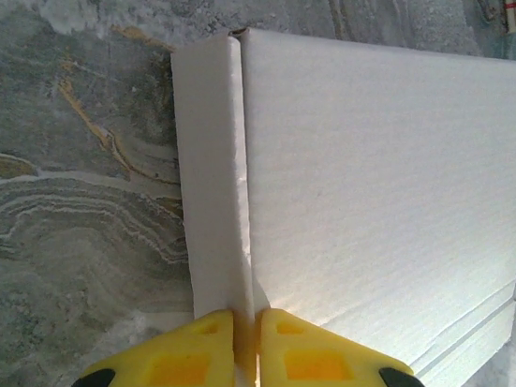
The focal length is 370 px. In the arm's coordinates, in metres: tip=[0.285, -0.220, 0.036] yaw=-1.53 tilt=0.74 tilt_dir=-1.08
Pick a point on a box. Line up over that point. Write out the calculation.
Box: at (356, 174)
Where the gripper would land: (199, 303)
Error right in the picture ≈ 0.033 m
Error up in the picture ≈ 0.039 m
Picture right, in the arm's axes = (cos(yaw), sin(yaw)) = (cos(-1.53), sin(-1.53)) = (0.041, -0.999)
Picture up, in the arm's axes = (-sin(yaw), cos(yaw)) = (0.999, 0.041)
Move = error right × picture right + error up × picture up = 0.033 × (0.041, -0.999) + 0.039 × (0.999, 0.041) = (0.040, -0.031) m
Goal = tip + move = (0.285, -0.220) + (0.040, -0.031) = (0.325, -0.251) m
Distance to move = √(0.040² + (-0.031)²) = 0.051 m
Lined up before moving (within 0.02 m)? 0.051 ≥ 0.02, so no
